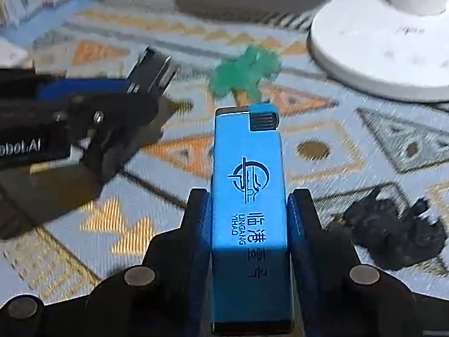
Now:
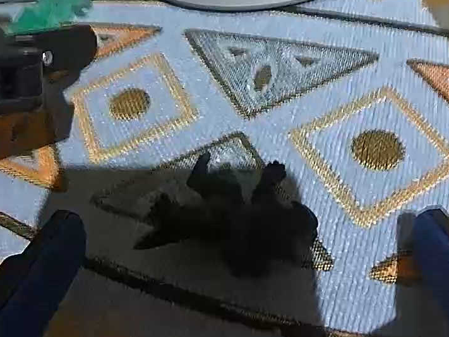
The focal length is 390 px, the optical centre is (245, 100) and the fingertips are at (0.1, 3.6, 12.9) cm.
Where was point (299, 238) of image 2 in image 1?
[430, 253]
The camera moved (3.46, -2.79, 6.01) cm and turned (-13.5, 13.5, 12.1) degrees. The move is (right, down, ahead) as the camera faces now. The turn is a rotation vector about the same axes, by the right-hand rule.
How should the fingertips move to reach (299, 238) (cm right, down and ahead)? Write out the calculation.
Match in image 1: (430, 253)
Lens distortion: too large to triangulate
Depth by eye ~ 11.5 cm
Right of the camera ~ 1.7 cm
Down from the camera ~ 4.3 cm
Offset = (right, down, depth) - fingertips = (1.7, 4.3, 11.5) - (0.1, 3.6, 12.9) = (1.6, 0.7, -1.4) cm
Between the fingers? yes
